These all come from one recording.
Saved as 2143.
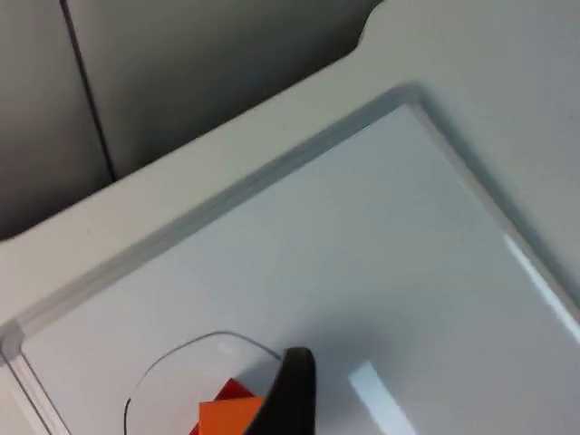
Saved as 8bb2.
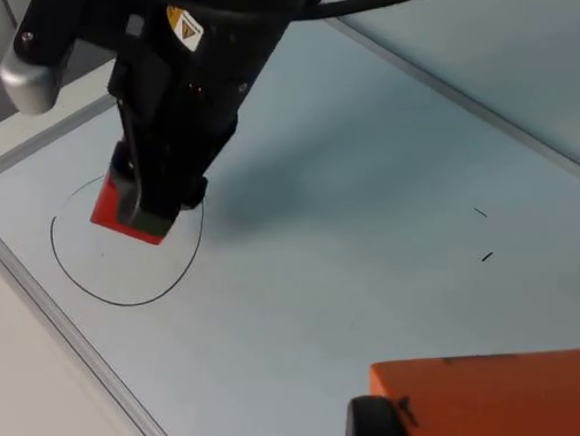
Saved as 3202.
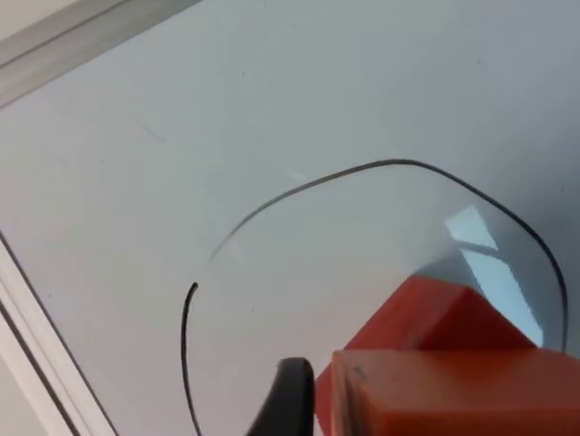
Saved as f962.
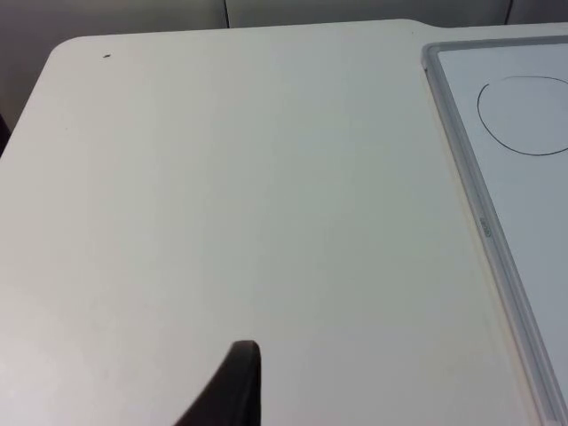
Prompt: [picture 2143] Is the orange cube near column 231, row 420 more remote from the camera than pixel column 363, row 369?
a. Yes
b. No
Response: b. No

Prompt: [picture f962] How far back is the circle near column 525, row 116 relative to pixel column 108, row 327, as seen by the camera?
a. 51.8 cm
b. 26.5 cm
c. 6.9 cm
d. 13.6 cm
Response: d. 13.6 cm

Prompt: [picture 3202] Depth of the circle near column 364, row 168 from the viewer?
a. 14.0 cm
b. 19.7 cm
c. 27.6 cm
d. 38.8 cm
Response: b. 19.7 cm

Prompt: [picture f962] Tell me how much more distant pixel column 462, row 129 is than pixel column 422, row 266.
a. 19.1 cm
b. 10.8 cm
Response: b. 10.8 cm

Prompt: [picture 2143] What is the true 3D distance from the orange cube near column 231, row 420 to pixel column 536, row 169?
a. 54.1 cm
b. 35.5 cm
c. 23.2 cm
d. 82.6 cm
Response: b. 35.5 cm

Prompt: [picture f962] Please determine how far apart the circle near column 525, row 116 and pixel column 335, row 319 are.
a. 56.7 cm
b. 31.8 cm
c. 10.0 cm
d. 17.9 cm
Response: b. 31.8 cm

